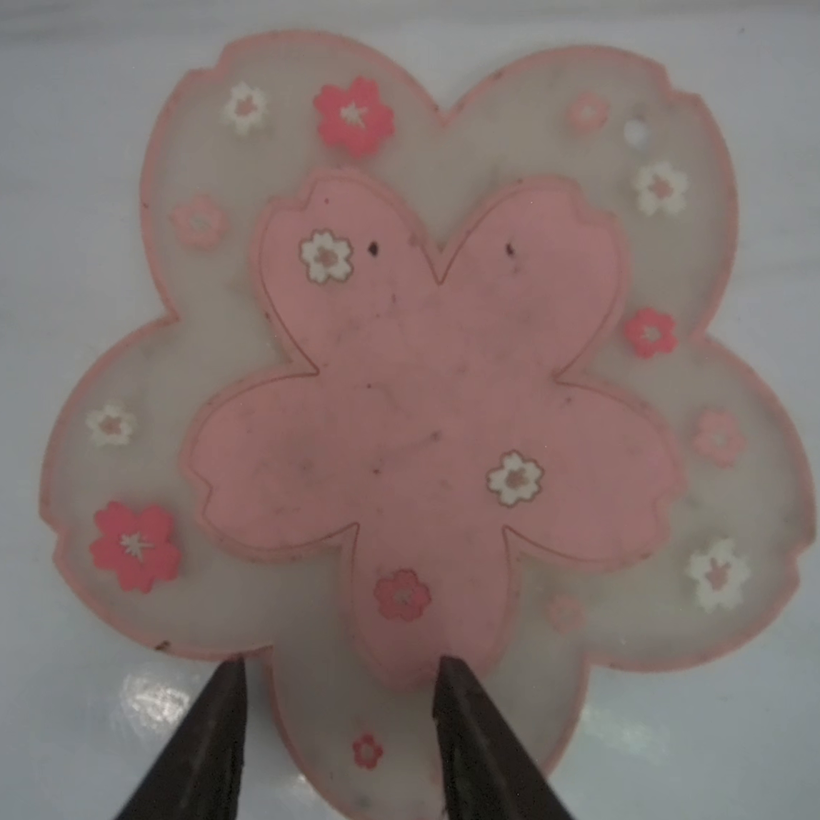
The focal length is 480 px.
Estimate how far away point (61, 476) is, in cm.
9.7
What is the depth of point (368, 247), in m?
0.097
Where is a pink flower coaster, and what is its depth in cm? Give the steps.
Location: (442, 436)
Edge pixels: (327, 799), (579, 48)
Size in pixels = √((579 − 327)² + (799 − 48)²) = 792 px
Real size ≈ 15.2 cm
Distance = focal length × real size ÷ size in pixels = 480 × 15.2 ÷ 792 = 9.2 cm
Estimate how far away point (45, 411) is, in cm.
9.7
